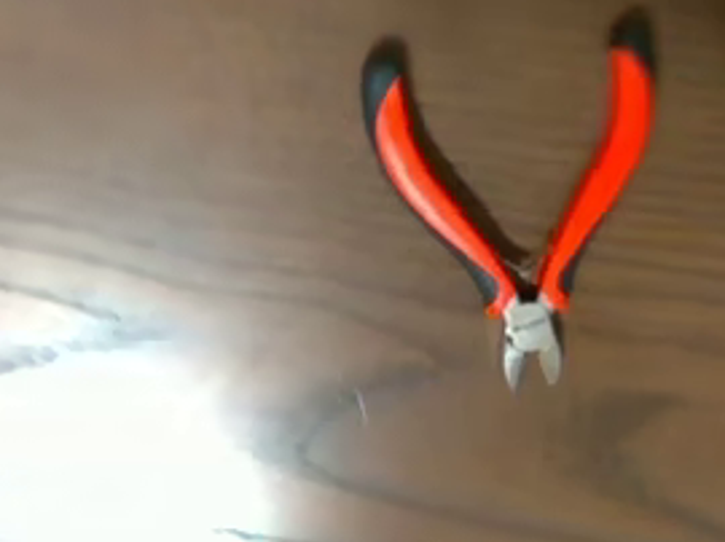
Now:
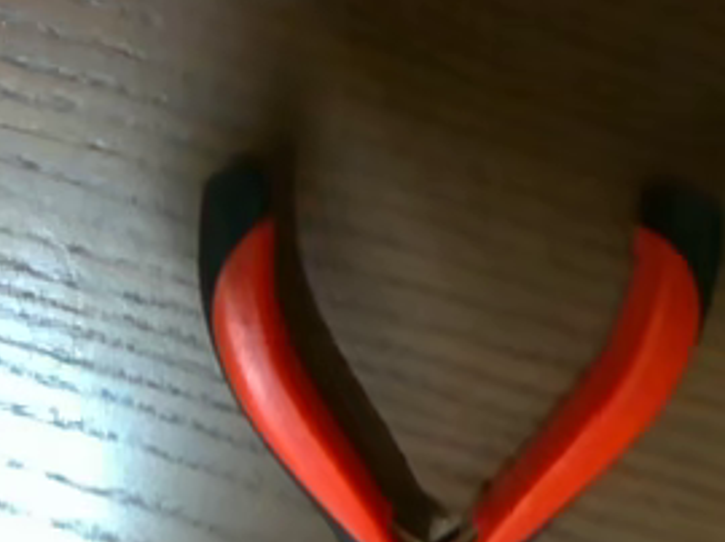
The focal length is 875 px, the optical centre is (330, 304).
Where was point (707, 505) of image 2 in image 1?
[688, 223]
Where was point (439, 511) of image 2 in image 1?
[523, 253]
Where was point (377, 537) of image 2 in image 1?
[491, 264]
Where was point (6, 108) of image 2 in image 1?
[241, 49]
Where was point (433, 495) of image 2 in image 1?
[519, 243]
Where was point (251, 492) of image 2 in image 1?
[407, 263]
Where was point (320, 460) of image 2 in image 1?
[449, 216]
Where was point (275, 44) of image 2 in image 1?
out of view
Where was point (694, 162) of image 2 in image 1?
[632, 9]
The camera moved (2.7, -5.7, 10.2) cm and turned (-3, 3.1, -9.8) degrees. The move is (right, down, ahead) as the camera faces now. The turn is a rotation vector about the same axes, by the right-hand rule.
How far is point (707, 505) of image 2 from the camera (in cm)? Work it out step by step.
In image 1: (688, 223)
Lens distortion: small
With the camera's turn undone = (688, 223) rotated by (3, -3.1, 9.8) degrees = (648, 236)
Shift in y = 236 − 505 = -269 px
Pixels from centre = 236 − 304 = -68 px
Depth = (focal length × move down − pixels from centre × move ahead) ÷ shift = (875 × (-5.7) − (-68) × 10.2) ÷ (-269) = (-4987.5 − (-693.6)) ÷ (-269) = -4293.9 ÷ (-269) = 16.0 cm
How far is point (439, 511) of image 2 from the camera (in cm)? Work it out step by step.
In image 1: (523, 253)
Lens distortion: small
With the camera's turn undone = (523, 253) rotated by (3, -3.1, 9.8) degrees = (484, 237)
Shift in y = 237 − 511 = -274 px
Pixels from centre = 237 − 304 = -67 px
Depth = (focal length × move down − pixels from centre × move ahead) ÷ shift = (875 × (-5.7) − (-67) × 10.2) ÷ (-274) = (-4987.5 − (-683.4)) ÷ (-274) = -4304.1 ÷ (-274) = 15.7 cm
